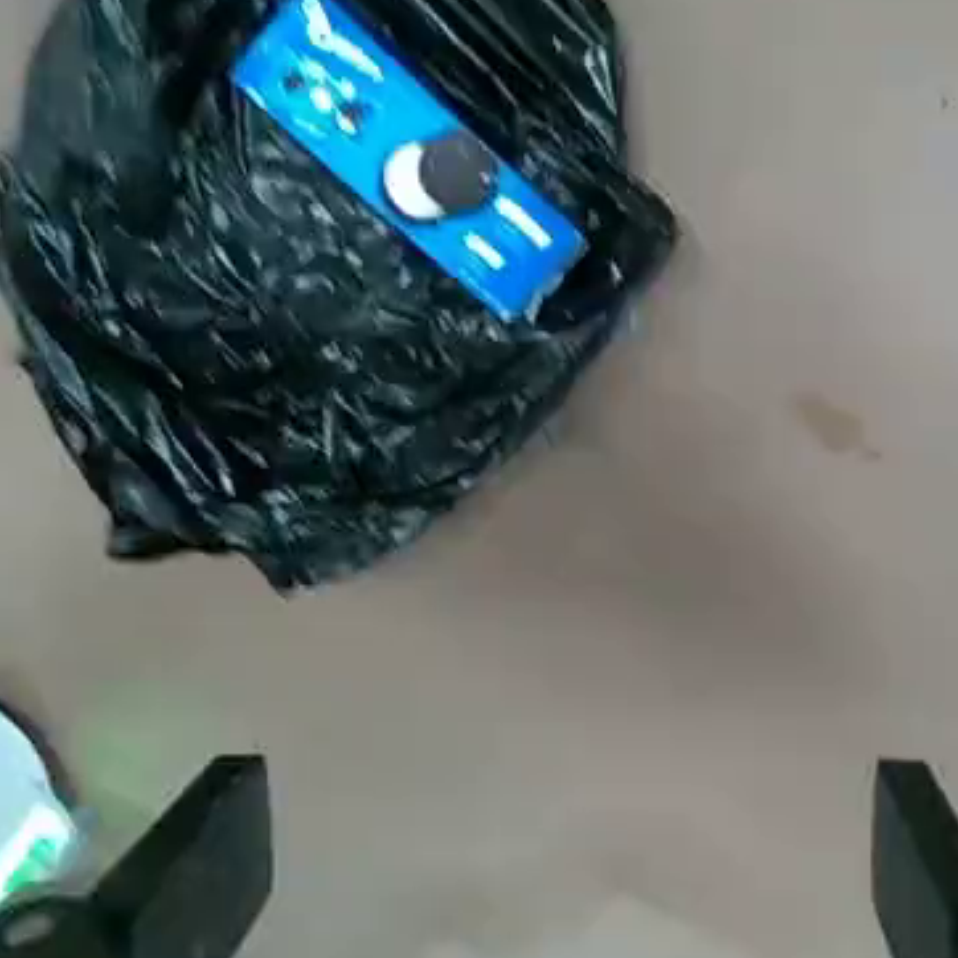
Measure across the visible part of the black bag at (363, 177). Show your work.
True size ≈ 34.2 cm
Opposite edges: (19, 334), (621, 61)
Apparent size = sqrt((621 - 19)^2 + (334 - 61)^2) = 661 px
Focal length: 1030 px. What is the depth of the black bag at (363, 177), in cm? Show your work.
Depth = focal length * true size / apparent size = 1030 * 34.2 / 661 = 53.3 cm
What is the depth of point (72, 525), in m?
0.627
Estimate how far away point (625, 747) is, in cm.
71.4
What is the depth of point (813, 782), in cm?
73.3
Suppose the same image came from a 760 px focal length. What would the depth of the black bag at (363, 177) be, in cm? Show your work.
Depth = focal length * true size / apparent size = 760 * 34.2 / 661 = 39.3 cm
